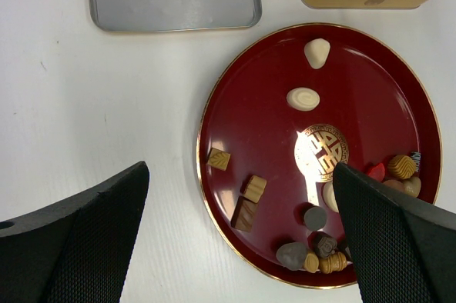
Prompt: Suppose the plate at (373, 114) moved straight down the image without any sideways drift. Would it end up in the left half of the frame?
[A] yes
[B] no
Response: B

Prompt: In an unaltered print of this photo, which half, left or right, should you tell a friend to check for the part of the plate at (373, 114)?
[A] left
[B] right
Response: B

